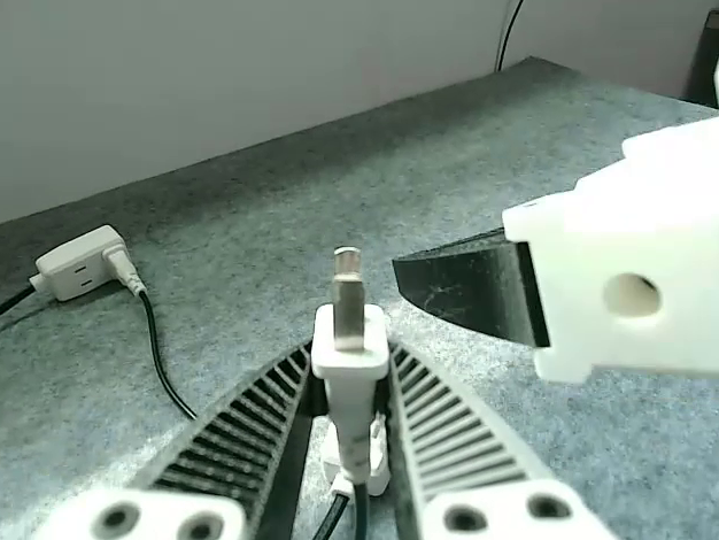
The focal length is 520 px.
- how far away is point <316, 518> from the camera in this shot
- Approximately 21 cm
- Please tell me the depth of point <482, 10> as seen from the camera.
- Approximately 62 cm
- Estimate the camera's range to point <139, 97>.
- Approximately 43 cm
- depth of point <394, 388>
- Approximately 11 cm
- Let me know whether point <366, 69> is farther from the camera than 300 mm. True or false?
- True
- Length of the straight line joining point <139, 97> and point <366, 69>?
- Approximately 24 cm
